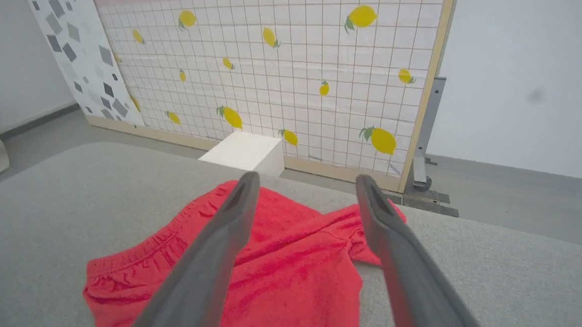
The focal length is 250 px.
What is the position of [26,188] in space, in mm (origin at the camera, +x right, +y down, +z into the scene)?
(-460, 44, 421)

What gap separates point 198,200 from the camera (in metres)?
0.307

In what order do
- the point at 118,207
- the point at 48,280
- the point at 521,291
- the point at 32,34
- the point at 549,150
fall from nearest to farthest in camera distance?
the point at 521,291 → the point at 48,280 → the point at 118,207 → the point at 549,150 → the point at 32,34

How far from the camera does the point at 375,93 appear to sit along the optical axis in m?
0.719

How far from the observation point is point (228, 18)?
0.778m

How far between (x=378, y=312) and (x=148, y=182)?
1.252 ft

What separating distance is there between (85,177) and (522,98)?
1.133 metres

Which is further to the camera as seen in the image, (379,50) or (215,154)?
(215,154)

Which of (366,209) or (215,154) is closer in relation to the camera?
(366,209)

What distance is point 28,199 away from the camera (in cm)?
39.2

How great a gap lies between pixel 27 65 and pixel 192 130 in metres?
1.330

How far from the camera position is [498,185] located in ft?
2.833

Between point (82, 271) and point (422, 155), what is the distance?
986 millimetres

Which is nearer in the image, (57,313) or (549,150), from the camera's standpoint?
(57,313)

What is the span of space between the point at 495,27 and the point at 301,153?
70.8 cm

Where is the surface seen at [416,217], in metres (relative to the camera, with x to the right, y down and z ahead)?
(0.168, 0.073, 0.325)

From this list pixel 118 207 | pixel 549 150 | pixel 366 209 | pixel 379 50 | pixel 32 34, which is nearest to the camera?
pixel 366 209

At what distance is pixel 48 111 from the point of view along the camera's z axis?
1.661 metres

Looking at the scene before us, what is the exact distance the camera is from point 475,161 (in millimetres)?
875

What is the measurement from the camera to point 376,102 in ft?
2.402

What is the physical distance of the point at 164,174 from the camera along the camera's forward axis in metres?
0.431

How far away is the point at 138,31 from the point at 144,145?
0.560m

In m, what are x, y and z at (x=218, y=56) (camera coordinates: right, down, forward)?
(-0.259, -0.384, 0.873)
